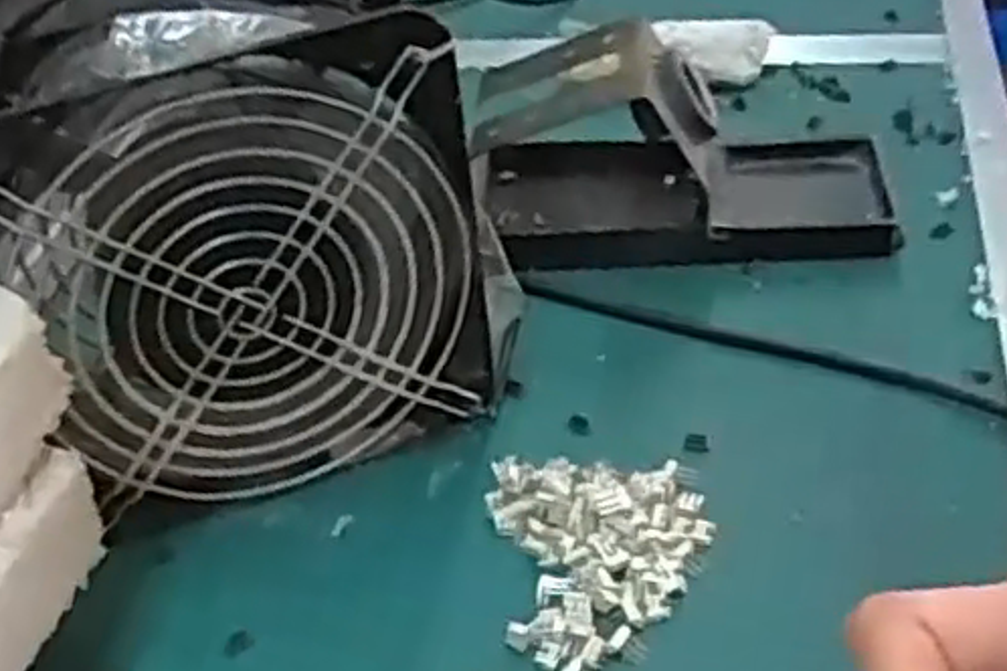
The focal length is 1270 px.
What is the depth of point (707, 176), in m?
0.453
